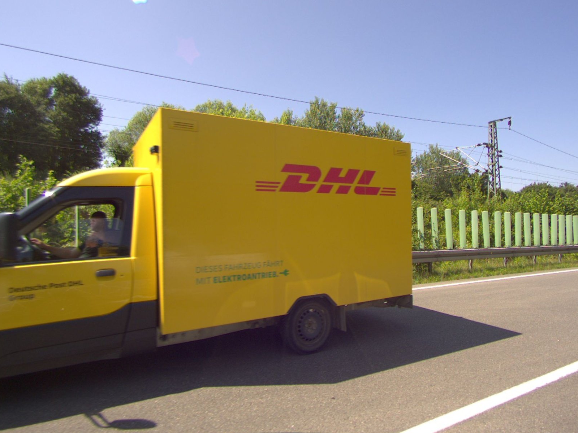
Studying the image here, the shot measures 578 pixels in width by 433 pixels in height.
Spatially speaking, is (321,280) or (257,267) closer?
(257,267)

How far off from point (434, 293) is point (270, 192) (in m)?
3.28

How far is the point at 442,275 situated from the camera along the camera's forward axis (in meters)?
5.10

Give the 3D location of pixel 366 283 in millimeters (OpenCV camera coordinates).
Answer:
(962, 800, 4376)

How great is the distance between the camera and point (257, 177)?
3.71 m

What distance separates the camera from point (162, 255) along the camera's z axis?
3296 millimetres

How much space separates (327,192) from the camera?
13.4ft

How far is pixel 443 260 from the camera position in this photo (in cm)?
507

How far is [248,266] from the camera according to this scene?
12.1ft

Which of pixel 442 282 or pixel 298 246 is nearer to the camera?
pixel 298 246

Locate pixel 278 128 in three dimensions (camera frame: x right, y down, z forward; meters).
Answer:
(-0.11, -0.89, 3.77)

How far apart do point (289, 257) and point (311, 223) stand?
0.47 metres

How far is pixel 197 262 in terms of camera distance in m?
3.49

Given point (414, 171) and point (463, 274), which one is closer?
point (414, 171)

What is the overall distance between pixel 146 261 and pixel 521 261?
548 inches

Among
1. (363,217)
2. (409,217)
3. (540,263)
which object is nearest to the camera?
(363,217)

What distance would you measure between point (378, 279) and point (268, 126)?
2270 millimetres

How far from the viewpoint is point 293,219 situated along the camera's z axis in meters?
3.88

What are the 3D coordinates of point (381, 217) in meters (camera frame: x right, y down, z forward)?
(1.19, 0.00, 4.53)

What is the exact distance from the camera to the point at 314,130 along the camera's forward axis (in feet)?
13.2

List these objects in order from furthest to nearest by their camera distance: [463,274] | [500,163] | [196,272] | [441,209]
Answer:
1. [500,163]
2. [463,274]
3. [441,209]
4. [196,272]

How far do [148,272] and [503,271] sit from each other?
10.7 metres

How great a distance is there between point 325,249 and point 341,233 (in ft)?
0.92
